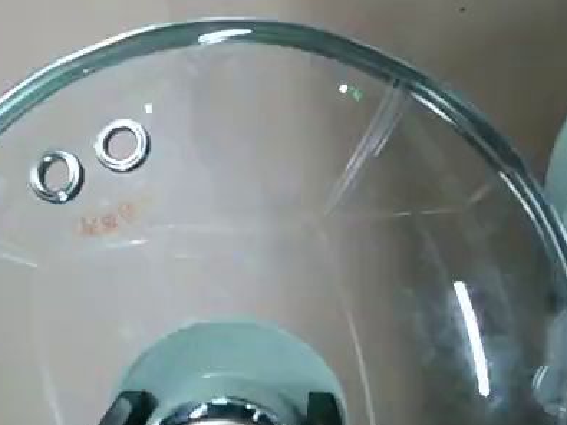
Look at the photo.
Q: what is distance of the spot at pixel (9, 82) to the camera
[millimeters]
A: 455 mm
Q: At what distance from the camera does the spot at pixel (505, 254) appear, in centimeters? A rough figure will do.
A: 21 cm
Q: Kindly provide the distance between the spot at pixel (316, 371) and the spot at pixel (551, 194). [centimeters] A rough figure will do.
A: 36 cm
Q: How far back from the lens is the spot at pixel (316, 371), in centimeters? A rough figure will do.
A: 15 cm
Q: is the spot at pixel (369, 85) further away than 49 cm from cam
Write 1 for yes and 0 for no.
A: 0
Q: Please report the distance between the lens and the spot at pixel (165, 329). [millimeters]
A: 247 mm
